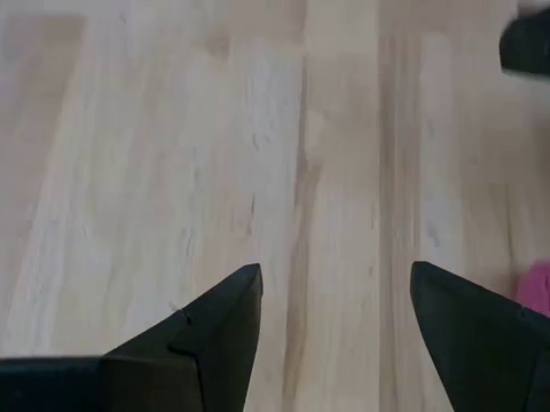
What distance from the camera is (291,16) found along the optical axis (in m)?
0.235

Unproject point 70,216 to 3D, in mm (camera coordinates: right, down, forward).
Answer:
(-106, 6, 201)

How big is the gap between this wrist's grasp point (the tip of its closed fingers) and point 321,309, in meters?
0.080

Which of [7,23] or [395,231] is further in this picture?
[7,23]

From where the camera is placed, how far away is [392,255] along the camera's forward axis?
188 mm

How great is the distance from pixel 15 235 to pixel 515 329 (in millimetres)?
223

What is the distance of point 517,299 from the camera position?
6.48 inches

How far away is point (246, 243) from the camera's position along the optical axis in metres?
0.193

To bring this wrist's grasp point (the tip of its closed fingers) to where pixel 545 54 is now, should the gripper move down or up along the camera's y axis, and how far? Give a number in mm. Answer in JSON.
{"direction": "up", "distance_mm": 74}

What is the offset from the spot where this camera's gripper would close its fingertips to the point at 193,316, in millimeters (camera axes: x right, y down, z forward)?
(-34, 1, -36)

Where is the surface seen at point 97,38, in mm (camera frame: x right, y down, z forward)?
(-107, -102, 234)

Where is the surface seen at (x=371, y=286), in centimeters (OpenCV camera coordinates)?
(4.9, 4.1, 18.4)

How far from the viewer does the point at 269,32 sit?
0.232 m

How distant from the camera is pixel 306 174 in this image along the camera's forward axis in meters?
0.203

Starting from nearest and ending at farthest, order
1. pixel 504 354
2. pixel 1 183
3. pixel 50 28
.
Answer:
pixel 504 354 → pixel 1 183 → pixel 50 28

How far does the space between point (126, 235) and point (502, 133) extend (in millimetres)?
217

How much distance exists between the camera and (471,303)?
7.3 cm

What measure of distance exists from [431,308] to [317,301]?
0.319 feet

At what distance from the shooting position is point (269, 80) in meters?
0.222

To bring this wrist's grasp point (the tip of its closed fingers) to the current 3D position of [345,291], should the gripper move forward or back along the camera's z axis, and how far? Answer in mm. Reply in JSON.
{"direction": "forward", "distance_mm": 75}

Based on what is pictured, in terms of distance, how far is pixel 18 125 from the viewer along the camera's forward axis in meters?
0.219

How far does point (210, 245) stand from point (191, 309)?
11.9cm

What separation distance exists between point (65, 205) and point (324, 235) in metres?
0.137

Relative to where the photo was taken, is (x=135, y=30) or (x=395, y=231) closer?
(x=395, y=231)

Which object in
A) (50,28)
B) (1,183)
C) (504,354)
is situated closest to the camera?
(504,354)

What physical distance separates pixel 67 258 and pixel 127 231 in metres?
0.032

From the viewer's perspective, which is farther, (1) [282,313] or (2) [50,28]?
(2) [50,28]
